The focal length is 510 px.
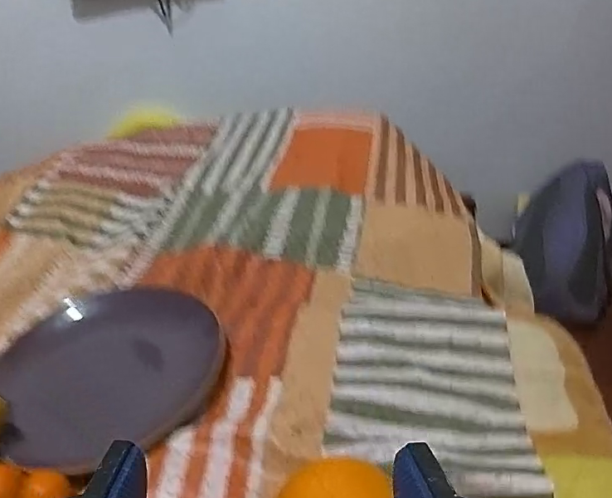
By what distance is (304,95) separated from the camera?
52.49 inches

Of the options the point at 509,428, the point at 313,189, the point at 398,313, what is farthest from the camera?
the point at 313,189

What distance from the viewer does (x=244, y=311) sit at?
40.9 cm

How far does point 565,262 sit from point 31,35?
1555mm

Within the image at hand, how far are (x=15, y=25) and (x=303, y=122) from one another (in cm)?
101.4

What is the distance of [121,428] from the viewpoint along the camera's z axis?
0.950 feet

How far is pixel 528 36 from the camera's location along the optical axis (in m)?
1.257

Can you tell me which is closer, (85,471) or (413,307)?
(85,471)

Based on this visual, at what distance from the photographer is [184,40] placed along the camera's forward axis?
124.5 cm

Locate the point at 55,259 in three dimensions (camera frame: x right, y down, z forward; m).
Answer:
(-0.260, 0.004, 0.492)

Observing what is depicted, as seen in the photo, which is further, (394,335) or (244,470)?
(394,335)

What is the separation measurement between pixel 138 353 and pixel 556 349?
31.8 cm

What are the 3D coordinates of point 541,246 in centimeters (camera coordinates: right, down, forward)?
(63.9, -2.4, 129.1)

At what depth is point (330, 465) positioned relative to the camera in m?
0.224

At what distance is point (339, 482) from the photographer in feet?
0.696

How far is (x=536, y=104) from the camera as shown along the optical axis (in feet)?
4.431

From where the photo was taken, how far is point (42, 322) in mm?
384

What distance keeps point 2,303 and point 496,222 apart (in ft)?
4.632

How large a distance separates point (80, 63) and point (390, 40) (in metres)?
0.825

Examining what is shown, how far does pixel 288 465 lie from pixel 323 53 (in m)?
1.203

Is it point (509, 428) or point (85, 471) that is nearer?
point (85, 471)

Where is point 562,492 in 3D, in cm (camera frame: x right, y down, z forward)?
(15.3, 13.3, 24.6)

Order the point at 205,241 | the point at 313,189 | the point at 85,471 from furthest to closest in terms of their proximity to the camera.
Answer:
the point at 313,189 → the point at 205,241 → the point at 85,471
